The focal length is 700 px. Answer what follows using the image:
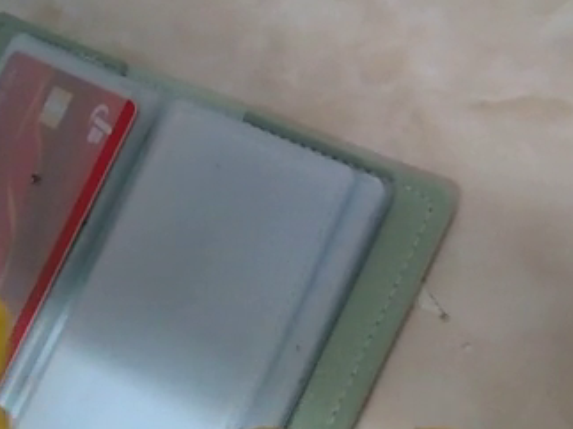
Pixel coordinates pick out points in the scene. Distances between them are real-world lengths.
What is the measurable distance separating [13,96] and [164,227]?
71 mm

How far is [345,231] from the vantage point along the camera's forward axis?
15.3cm

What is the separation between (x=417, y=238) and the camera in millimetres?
151

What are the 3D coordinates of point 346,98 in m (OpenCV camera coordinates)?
(0.015, -0.028, 0.168)

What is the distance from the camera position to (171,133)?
17.9 centimetres

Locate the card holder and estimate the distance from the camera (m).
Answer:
(240, 298), 0.159 m

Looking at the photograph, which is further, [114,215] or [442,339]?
[114,215]

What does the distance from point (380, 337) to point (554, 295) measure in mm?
38

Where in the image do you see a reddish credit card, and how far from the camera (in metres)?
(27, 201), 0.194 metres

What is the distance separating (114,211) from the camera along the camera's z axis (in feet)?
0.594

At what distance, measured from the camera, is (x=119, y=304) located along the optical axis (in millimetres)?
174

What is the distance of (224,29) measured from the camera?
0.620 feet

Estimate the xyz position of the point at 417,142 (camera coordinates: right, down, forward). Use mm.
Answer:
(30, -16, 157)

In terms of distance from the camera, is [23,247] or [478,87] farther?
[23,247]

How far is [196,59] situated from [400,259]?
8.2 centimetres

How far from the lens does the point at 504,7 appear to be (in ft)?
0.508

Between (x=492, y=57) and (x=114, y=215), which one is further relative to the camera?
(x=114, y=215)

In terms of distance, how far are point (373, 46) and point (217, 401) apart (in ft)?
0.296

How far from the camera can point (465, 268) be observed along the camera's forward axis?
0.146 meters
